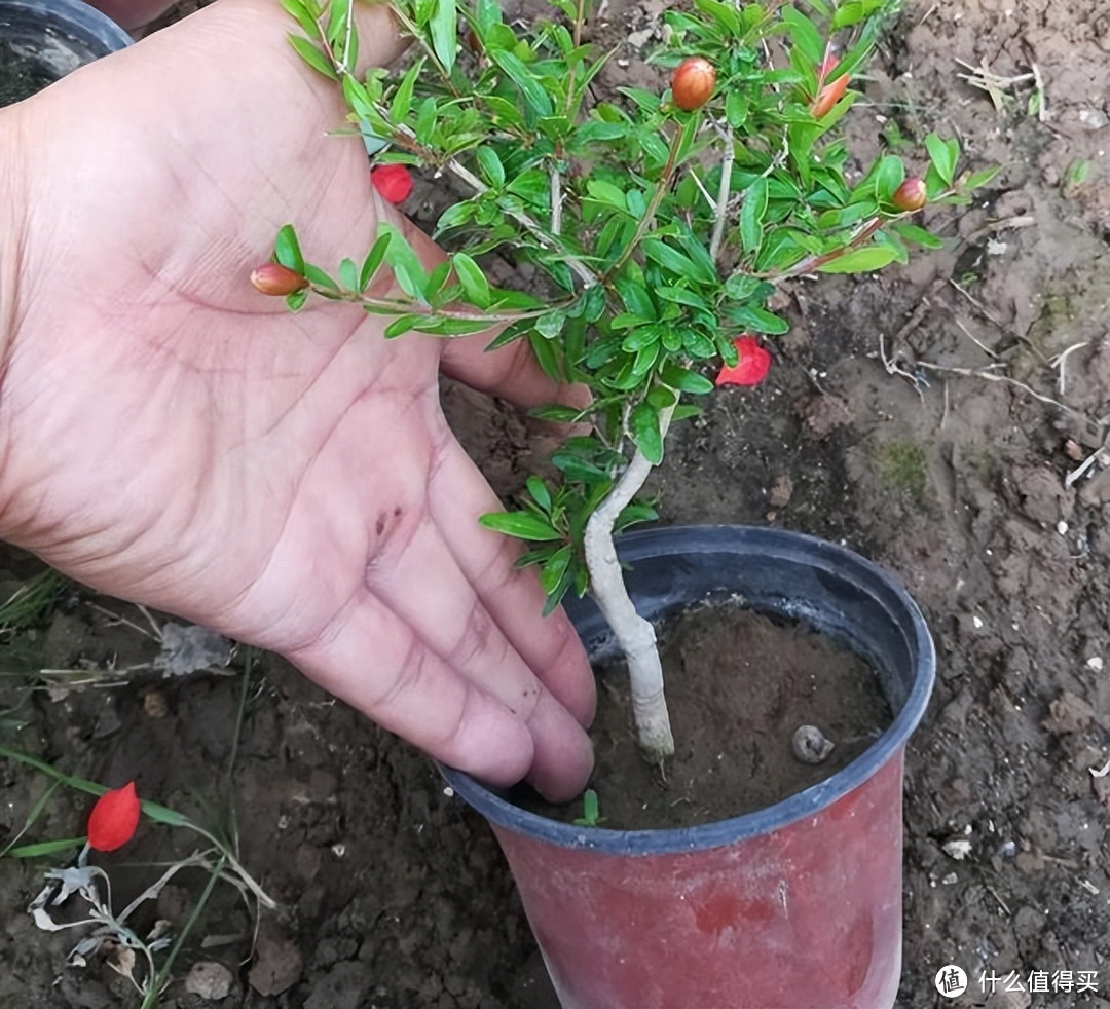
real distance the green leaf at pixel (519,525) to the thin twig at pixel (1001,378):
19.6 cm
real distance the dark rim of pot at pixel (792,802) to the red flower at pixel (113,818):
18.8 cm
width (the red flower at pixel (113,818)):
1.3 cm
the dark rim of pot at pixel (792,802) - width:
9.7 cm
